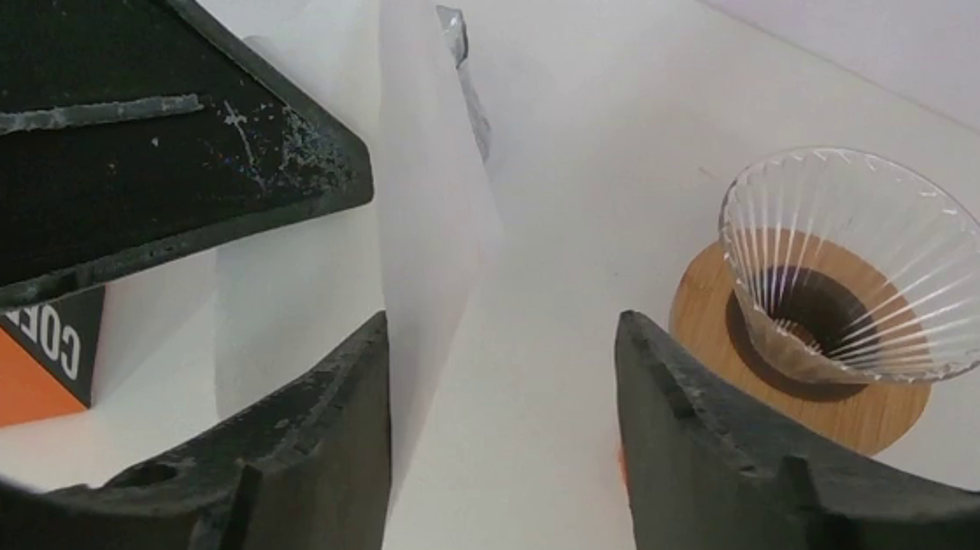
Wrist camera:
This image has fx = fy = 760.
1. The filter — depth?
27.8 centimeters
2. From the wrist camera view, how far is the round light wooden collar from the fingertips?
17.8 centimeters
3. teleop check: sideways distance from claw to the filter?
13.0 centimeters to the right
